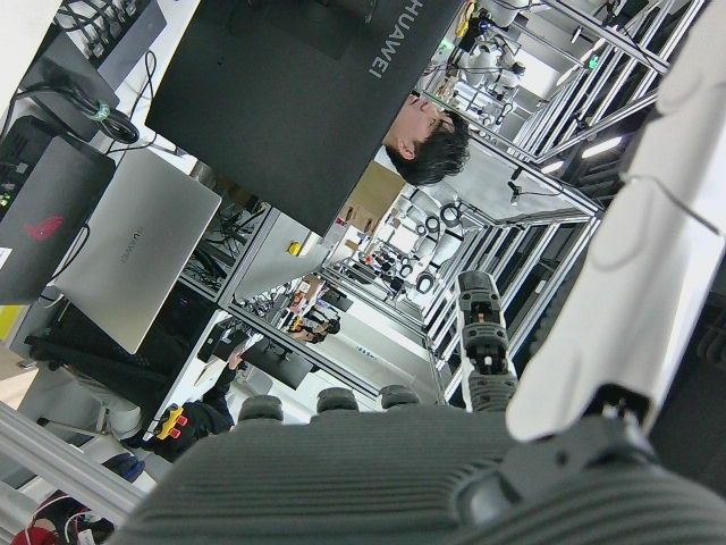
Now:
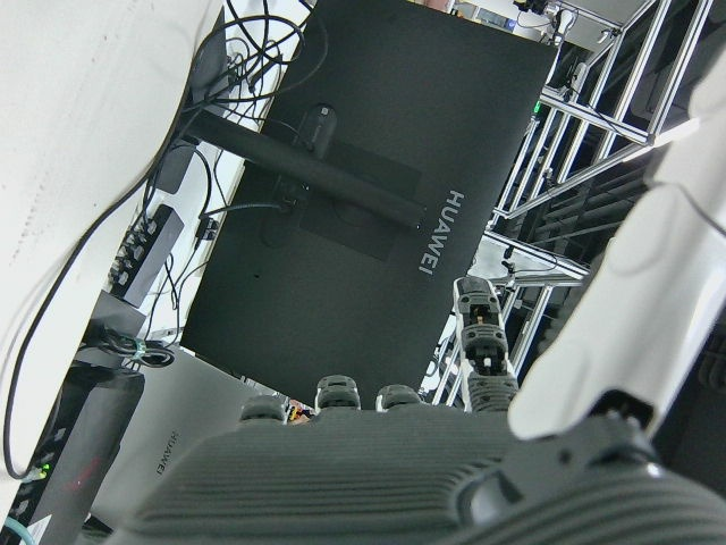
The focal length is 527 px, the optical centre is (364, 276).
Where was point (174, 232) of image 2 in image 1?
[154, 24]
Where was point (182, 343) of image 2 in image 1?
[148, 123]
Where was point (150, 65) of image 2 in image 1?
out of view
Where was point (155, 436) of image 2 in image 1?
[123, 229]
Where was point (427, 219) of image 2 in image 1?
[383, 23]
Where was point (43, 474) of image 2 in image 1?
[4, 201]
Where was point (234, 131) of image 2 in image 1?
out of view
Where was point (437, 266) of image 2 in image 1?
[386, 69]
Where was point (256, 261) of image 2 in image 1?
[221, 49]
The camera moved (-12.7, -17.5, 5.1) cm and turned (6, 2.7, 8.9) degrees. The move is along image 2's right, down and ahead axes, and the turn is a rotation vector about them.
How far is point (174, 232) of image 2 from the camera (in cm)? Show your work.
Match in image 1: (154, 24)
Lens distortion: small
Without the rotation = (154, 24) rotated by (-6, -2.7, -8.9) degrees = (102, 120)
Shift in y = 120 − 232 = -112 px
Pixels from centre = 120 − 276 = -156 px
Depth = (focal length × move down − pixels from centre × move ahead) / shift = (527 × (-17.5) − (-156) × 5.1) / (-112) = (-9222.5 − (-795.6)) / (-112) = -8426.9 / (-112) = 75.2 cm
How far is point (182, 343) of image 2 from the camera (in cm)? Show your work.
Match in image 1: (148, 123)
Lens distortion: small
Without the rotation = (148, 123) rotated by (-6, -2.7, -8.9) degrees = (106, 215)
Shift in y = 215 − 343 = -128 px
Pixels from centre = 215 − 276 = -61 px
Depth = (focal length × move down − pixels from centre × move ahead) / shift = (527 × (-17.5) − (-61) × 5.1) / (-128) = (-9222.5 − (-311.1)) / (-128) = -8911.4 / (-128) = 69.6 cm
